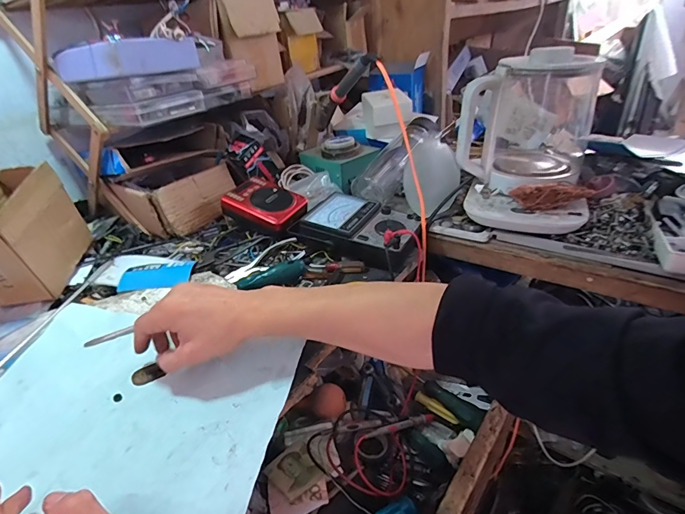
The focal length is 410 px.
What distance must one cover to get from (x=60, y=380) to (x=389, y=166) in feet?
2.067

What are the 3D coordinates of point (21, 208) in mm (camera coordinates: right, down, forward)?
(-419, -64, 519)

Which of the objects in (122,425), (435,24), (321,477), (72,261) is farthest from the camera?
(435,24)

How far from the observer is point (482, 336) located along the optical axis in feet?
1.078

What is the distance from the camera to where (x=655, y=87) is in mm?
1836

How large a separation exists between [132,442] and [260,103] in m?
0.689

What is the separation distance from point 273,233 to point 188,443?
0.330 meters

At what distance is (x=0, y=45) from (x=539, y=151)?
0.933 meters

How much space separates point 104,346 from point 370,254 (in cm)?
36.0

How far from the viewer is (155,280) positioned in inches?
22.79

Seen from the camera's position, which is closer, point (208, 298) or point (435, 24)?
point (208, 298)

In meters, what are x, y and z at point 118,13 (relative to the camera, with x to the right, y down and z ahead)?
(-0.419, -0.455, 0.749)

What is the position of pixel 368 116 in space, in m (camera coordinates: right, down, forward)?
(0.054, -0.301, 0.872)

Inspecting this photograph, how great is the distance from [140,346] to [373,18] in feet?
3.228

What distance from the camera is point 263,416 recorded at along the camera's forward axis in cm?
38.5

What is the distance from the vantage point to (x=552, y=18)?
4.827 feet

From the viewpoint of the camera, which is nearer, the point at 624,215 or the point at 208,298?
the point at 208,298

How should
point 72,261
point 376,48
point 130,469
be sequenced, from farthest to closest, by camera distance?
point 376,48 → point 72,261 → point 130,469

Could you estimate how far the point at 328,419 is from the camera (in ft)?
1.799

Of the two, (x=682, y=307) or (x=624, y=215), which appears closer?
(x=682, y=307)

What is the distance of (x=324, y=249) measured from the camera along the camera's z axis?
1.999 ft

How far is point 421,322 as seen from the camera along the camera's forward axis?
360 millimetres

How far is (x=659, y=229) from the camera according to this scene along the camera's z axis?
519 millimetres
